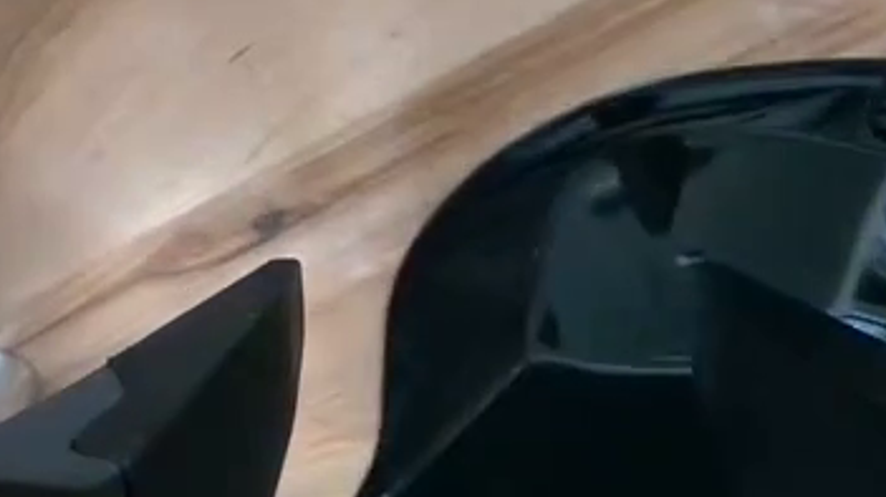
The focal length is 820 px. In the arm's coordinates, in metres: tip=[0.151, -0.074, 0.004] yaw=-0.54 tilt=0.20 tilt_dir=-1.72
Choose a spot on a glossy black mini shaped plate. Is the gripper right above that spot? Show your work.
Glossy black mini shaped plate: at (634, 362)
Spot straight below the gripper: (507, 289)
Offset right in the image ≈ 0.017 m
Offset up in the image ≈ -0.009 m
Image right, in the arm's axes = (cos(yaw), sin(yaw)) = (cos(-0.54), sin(-0.54)) = (0.858, -0.514)
Image up, in the arm's axes = (-sin(yaw), cos(yaw)) = (0.514, 0.858)
Move = offset right * image right + offset up * image up = 0.017 * (0.858, -0.514) + (-0.009) * (0.514, 0.858) = (0.010, -0.016) m
Goal = tip + move = (0.151, -0.074) + (0.010, -0.016) = (0.161, -0.090) m
Length of the move = sqrt(0.010^2 + (-0.016)^2) = 0.019 m
Lined up (within 0.02 m)? 0.019 < 0.02, so yes
